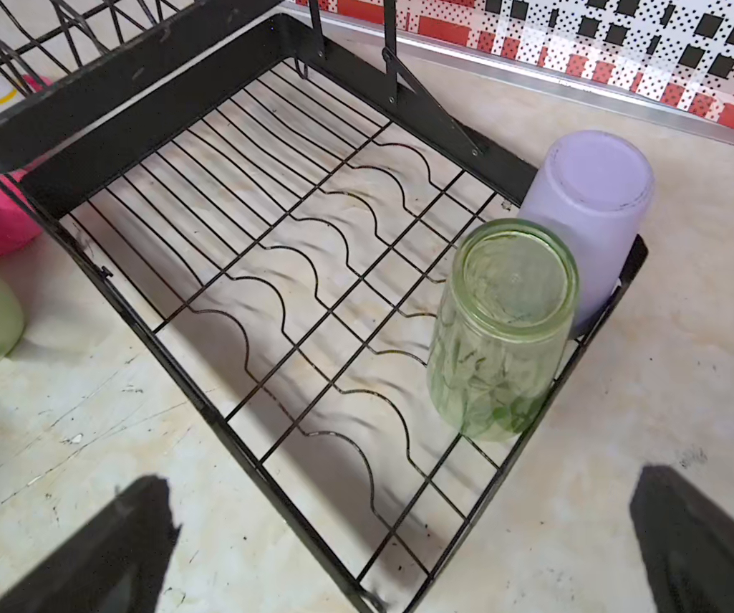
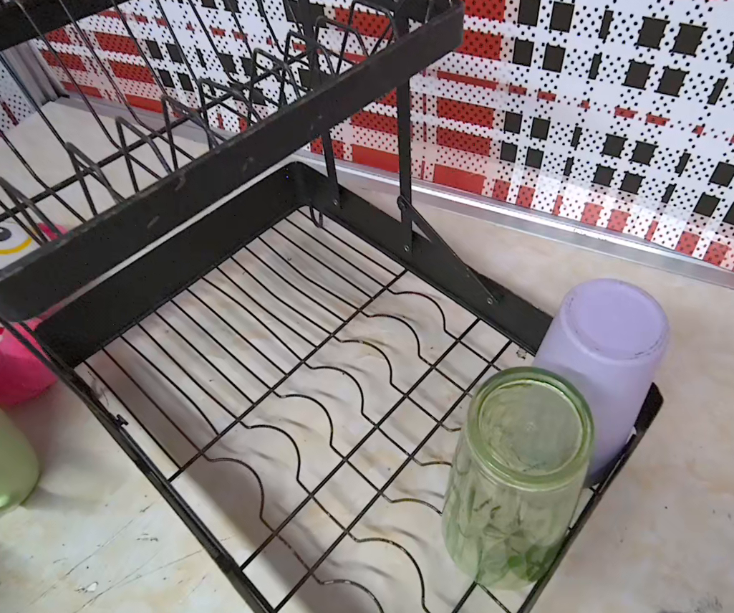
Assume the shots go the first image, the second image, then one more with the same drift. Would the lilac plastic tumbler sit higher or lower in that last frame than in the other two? lower
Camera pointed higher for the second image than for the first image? yes
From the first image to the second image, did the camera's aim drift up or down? up
